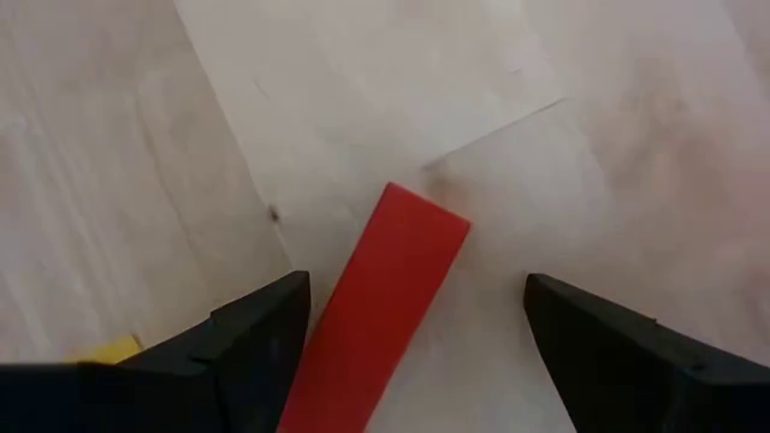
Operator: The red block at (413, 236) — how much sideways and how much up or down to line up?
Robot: 0.4 cm left and 1.7 cm up
